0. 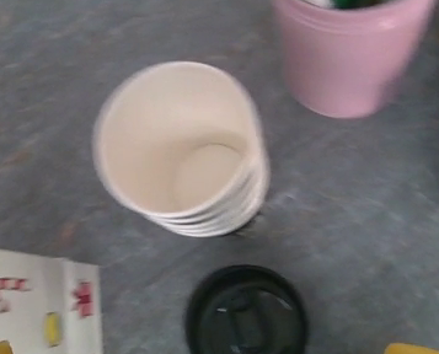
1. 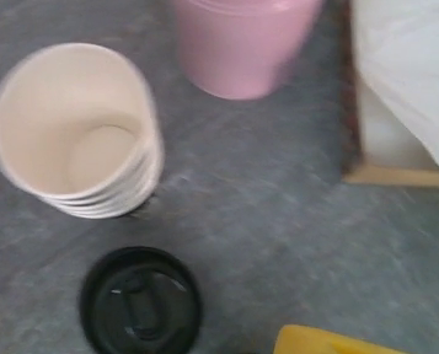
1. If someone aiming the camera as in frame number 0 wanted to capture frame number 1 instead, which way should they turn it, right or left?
Right
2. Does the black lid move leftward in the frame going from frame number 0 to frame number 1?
Yes
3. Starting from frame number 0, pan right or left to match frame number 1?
Right
